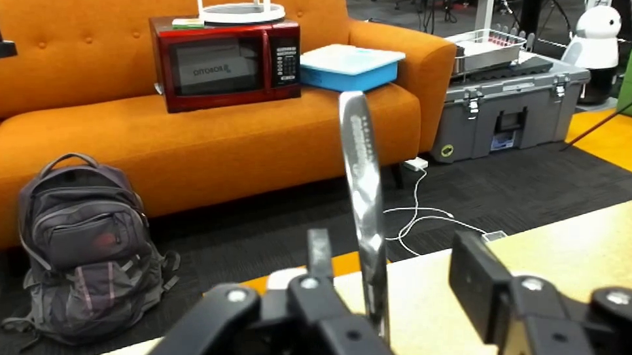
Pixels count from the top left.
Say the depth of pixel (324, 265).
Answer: 13.6 cm, roughly.
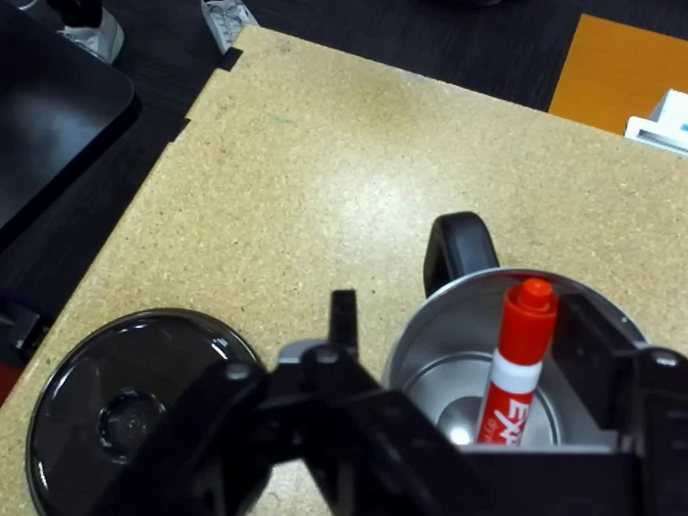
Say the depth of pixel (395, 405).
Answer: 9.8 cm, roughly.
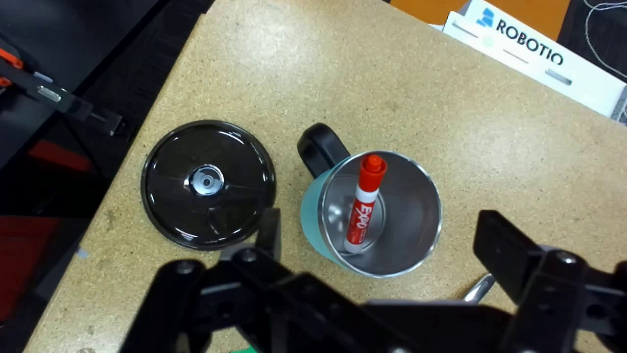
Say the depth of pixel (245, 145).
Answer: 33.9 cm, roughly.
